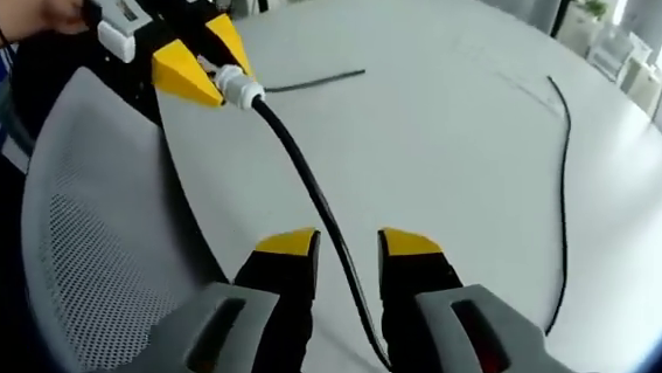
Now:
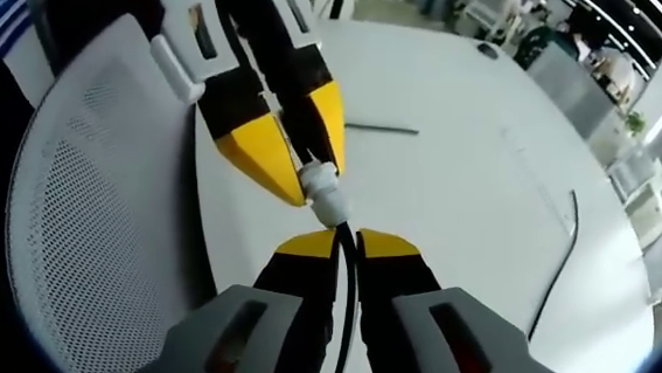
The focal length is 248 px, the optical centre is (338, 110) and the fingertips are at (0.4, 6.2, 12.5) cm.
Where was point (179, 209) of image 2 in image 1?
[171, 209]
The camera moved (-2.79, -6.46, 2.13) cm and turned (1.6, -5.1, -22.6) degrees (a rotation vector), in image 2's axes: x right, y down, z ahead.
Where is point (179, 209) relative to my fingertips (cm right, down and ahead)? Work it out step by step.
Match in image 1: (171, 209)
Lens distortion: too large to triangulate
Estimated depth ≈ 22.0 cm
Right of the camera ≈ -18.0 cm
Down from the camera ≈ 11.1 cm
From the fingertips = (right, down, depth) - fingertips = (-18.0, 11.1, 22.0) - (0.4, 6.2, 12.5) = (-18.4, 4.9, 9.5) cm
Between the fingers? no
